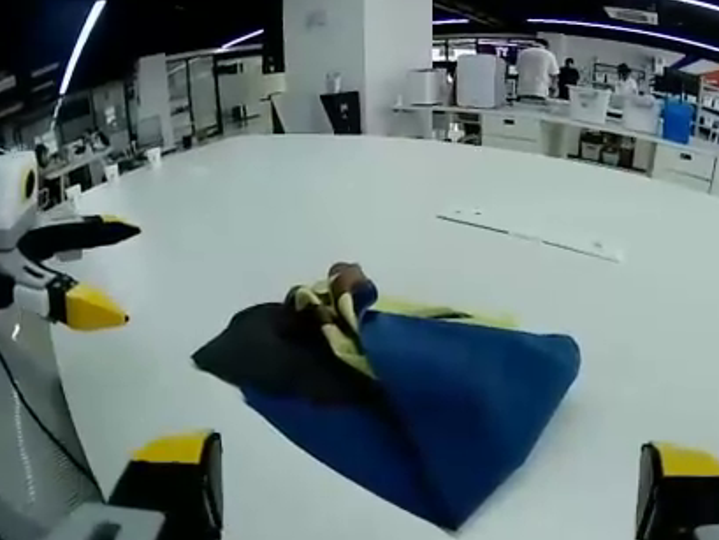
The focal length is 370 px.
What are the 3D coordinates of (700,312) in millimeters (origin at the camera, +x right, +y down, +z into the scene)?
(392, 51, 294)

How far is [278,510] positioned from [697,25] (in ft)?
23.630

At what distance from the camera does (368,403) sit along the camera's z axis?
261 millimetres

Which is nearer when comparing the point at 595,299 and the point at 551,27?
the point at 595,299

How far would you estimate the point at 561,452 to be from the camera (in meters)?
0.205

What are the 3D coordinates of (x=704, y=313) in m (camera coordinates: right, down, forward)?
(0.396, 0.053, 0.291)

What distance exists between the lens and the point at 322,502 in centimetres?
20.4

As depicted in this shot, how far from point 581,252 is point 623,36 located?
22.008ft

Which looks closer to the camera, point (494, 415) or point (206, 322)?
point (494, 415)

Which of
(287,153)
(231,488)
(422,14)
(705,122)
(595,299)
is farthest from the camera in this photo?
(705,122)

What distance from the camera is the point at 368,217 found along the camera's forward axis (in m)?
0.613

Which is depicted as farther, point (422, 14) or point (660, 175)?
point (422, 14)

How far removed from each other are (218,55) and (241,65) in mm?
493

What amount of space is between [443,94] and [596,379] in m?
2.703

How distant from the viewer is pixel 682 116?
1.472 metres

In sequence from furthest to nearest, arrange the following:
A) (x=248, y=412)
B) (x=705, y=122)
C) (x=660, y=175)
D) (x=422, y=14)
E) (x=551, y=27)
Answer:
(x=551, y=27)
(x=705, y=122)
(x=422, y=14)
(x=660, y=175)
(x=248, y=412)

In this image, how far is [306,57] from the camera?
9.454 feet

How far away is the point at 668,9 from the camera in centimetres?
299.4

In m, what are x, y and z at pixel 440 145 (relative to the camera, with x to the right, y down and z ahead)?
(0.249, -0.401, 1.118)

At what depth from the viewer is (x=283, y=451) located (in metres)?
0.241

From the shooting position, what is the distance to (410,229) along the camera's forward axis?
55.6 centimetres

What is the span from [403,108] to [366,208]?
7.762ft

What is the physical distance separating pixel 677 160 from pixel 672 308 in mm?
2020
